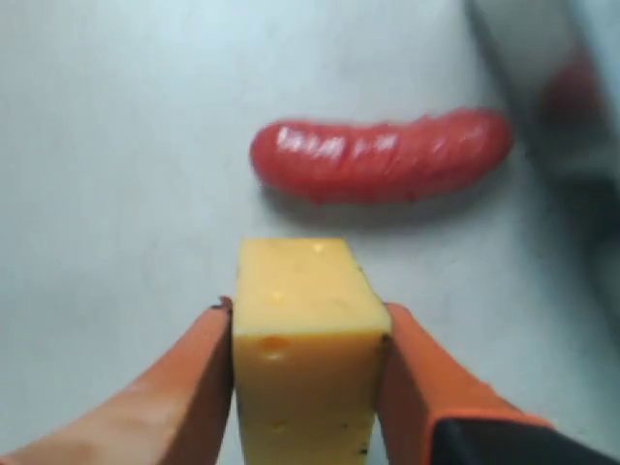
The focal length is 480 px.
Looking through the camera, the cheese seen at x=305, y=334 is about 0.10 m away.
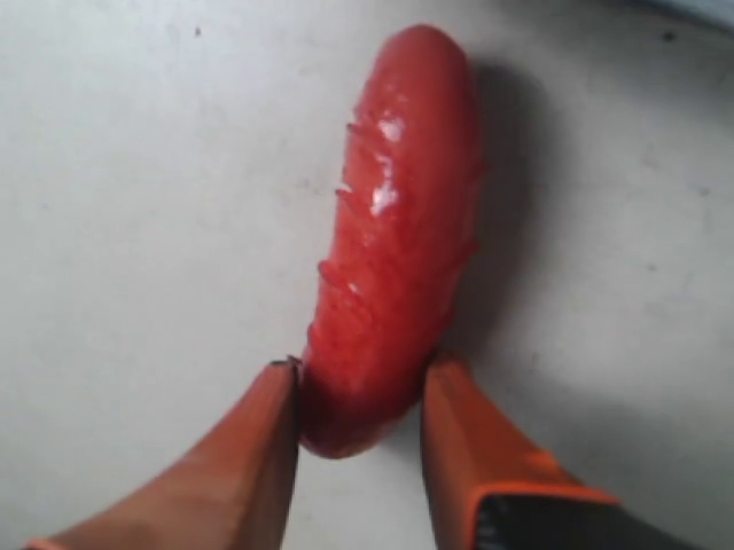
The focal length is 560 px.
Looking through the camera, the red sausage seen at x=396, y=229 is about 0.10 m away.
